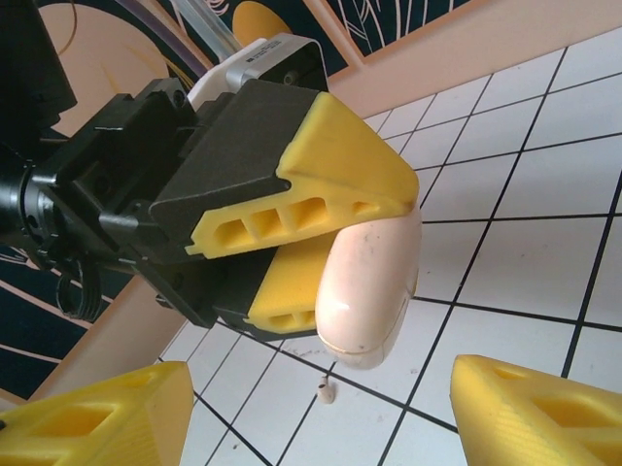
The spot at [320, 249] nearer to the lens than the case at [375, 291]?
No.
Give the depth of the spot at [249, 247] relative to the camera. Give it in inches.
4.4 inches.
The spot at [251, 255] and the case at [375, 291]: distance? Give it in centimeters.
7.9 centimeters.
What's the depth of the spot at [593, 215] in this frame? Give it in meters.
0.311 meters.
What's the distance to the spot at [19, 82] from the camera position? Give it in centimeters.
15.5 centimeters.
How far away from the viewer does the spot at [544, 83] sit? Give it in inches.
18.6 inches.
